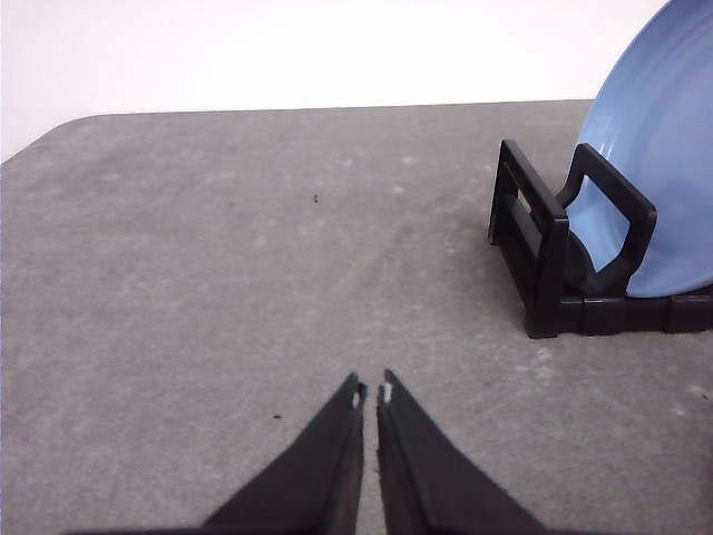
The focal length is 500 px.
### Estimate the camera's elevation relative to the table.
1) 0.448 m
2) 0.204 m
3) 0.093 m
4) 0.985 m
2

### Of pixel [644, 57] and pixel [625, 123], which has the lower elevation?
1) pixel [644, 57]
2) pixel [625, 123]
2

